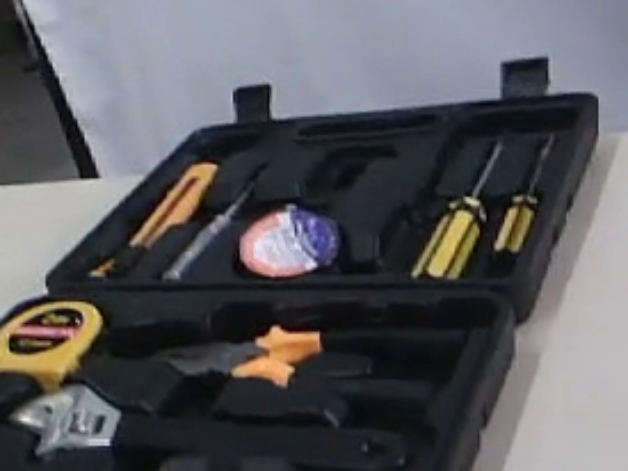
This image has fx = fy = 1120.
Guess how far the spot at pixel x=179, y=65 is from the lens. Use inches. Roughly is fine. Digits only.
37
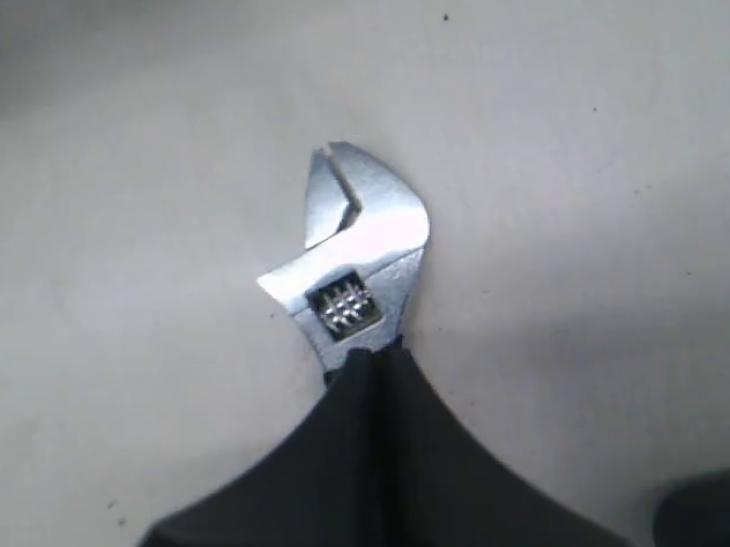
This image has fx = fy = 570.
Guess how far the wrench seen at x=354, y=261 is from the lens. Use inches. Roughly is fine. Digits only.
6
